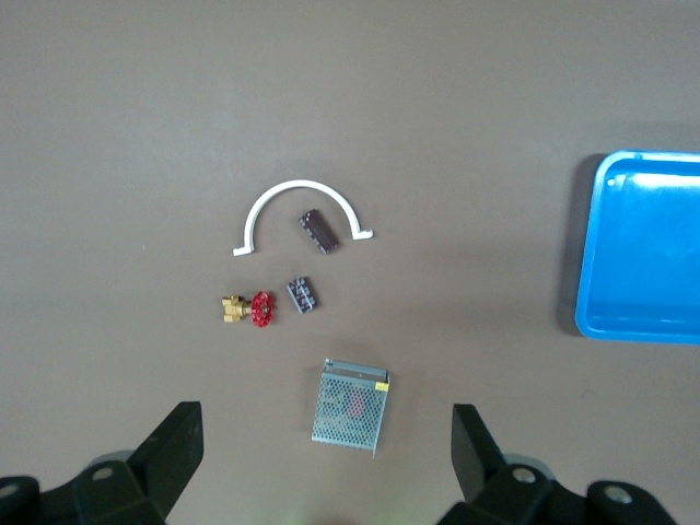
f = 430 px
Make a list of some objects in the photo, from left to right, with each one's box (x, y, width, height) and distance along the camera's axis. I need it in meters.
brass valve: [222, 291, 53, 37]; 0.599 m
white curved handle: [233, 179, 140, 77]; 0.592 m
black terminal block: [287, 277, 31, 37]; 0.609 m
black terminal block: [299, 209, 40, 46]; 0.592 m
blue plastic tray: [576, 150, 124, 193]; 0.615 m

